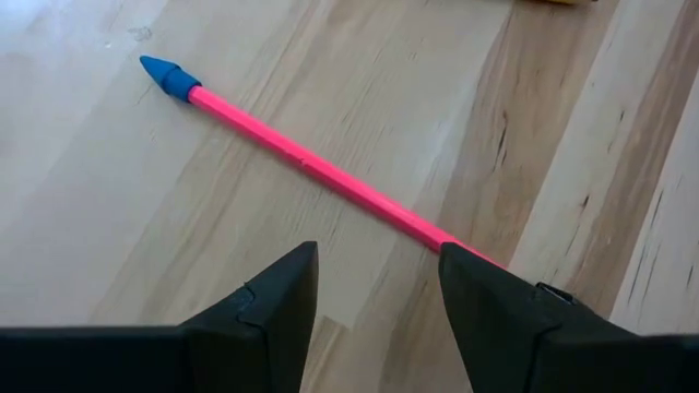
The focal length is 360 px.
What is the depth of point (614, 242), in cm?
14.2
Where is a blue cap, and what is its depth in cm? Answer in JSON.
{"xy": [173, 80], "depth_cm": 13.7}
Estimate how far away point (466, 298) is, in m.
0.086
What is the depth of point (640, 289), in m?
0.139
